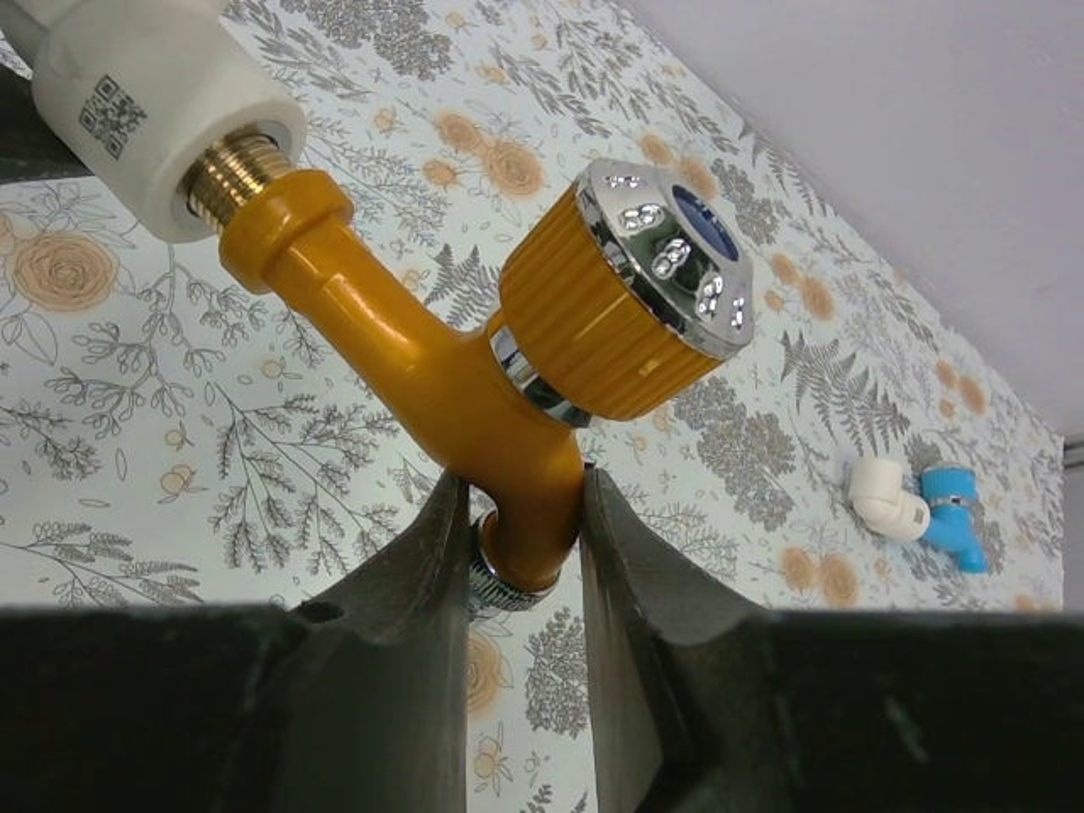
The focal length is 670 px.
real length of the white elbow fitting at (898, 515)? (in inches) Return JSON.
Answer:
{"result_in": 2.6}
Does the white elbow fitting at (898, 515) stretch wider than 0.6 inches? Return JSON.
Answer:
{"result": true}
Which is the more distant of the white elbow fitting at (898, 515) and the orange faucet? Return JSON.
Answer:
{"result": "white elbow fitting"}
